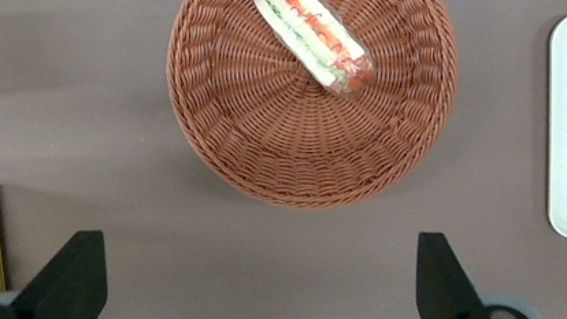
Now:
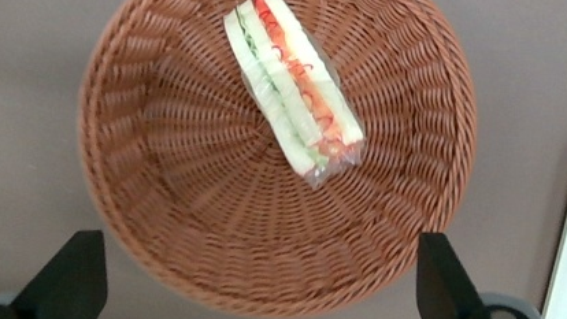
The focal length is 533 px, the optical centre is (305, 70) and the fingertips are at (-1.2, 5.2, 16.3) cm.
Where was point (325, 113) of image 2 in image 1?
[336, 42]
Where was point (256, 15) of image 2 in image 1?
out of view
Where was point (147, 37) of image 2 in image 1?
[202, 25]
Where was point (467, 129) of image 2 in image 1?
[447, 36]
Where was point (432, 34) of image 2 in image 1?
out of view
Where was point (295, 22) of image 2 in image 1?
out of view
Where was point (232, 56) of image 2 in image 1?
[265, 24]
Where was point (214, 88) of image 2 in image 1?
[258, 50]
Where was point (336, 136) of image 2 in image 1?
[346, 55]
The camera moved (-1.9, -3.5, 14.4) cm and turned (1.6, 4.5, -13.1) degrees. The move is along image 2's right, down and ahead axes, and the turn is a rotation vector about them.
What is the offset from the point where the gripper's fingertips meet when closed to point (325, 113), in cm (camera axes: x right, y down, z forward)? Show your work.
In image 1: (336, 42)
Lens distortion: small
Corrected for the turn = (336, 42) rotated by (-1.6, -4.5, 13.1) degrees = (298, 60)
Shift in y = 60 - 113 = -53 px
Pixels from centre = 60 - 70 = -10 px
Depth = (focal length * move down - pixels from centre * move ahead) / shift = (533 * (-3.5) - (-10) * 14.4) / (-53) = (-1865.5 - (-144)) / (-53) = -1721.5 / (-53) = 32.5 cm
Right of the camera = (x - centre x) * depth / focal length = (325 - 305) * 32.5 / 533 = 1.2 cm
Down from the camera = (y - centre y) * depth / focal length = (113 - 70) * 32.5 / 533 = 2.6 cm
From the fingertips = (right, down, depth) - fingertips = (1.2, 2.6, 32.5) - (-1.2, 5.2, 16.3) = (2.4, -2.6, 16.2) cm
Between the fingers? no
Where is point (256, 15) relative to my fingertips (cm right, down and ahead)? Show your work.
In image 1: out of view, so can't triangulate
Estimated depth ~ 38.7 cm
Right of the camera = (x - centre x) * depth / focal length = (256 - 305) * 38.7 / 533 = -3.6 cm
Down from the camera = (y - centre y) * depth / focal length = (15 - 70) * 38.7 / 533 = -4.0 cm
From the fingertips = (right, down, depth) - fingertips = (-3.6, -4.0, 38.7) - (-1.2, 5.2, 16.3) = (-2.4, -9.2, 22.4) cm
Between the fingers? no
